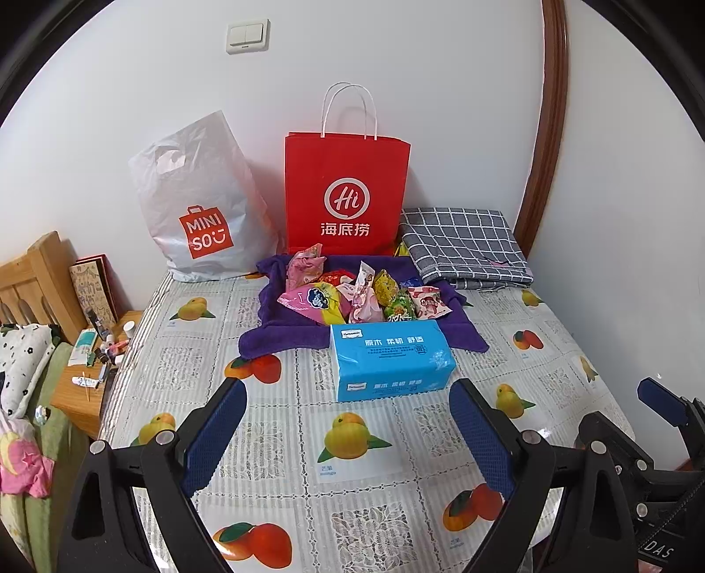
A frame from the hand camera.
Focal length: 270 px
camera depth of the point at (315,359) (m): 0.388
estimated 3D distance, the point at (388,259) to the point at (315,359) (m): 0.277
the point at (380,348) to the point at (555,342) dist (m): 0.407
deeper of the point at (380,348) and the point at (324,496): point at (380,348)
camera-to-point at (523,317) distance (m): 0.500
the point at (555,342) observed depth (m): 0.438
